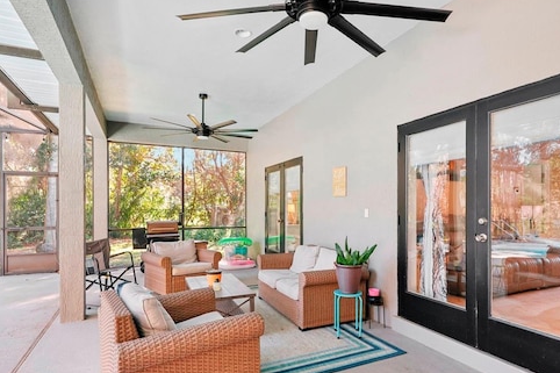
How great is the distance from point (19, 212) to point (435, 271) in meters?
7.62

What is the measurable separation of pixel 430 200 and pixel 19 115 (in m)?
7.54

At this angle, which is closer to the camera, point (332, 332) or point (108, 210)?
point (332, 332)

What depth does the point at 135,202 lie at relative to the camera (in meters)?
7.37

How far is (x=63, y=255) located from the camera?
3793 millimetres

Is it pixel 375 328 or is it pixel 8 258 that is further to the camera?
pixel 8 258

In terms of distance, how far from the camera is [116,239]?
7172 mm

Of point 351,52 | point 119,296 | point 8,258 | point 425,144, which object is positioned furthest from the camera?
point 8,258

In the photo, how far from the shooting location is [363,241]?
4002 mm

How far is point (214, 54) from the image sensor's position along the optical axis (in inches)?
158

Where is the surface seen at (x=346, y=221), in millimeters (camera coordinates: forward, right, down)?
(4323, 913, 480)

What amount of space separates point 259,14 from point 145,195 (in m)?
5.49

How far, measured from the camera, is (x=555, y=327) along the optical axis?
2.13 metres

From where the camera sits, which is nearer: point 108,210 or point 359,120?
point 359,120

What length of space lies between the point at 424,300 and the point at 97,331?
11.3ft

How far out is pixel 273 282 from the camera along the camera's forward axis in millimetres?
3999

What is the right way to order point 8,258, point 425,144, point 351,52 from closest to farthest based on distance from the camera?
1. point 425,144
2. point 351,52
3. point 8,258

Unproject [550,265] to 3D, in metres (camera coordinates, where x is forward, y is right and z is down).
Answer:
(2.25, 1.99, 0.58)

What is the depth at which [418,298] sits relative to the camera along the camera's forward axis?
3.16m

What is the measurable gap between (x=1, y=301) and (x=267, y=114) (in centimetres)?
517

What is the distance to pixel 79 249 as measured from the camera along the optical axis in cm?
386

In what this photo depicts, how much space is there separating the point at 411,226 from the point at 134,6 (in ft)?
11.2

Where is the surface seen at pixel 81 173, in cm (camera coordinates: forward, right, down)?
(393, -232, -14)
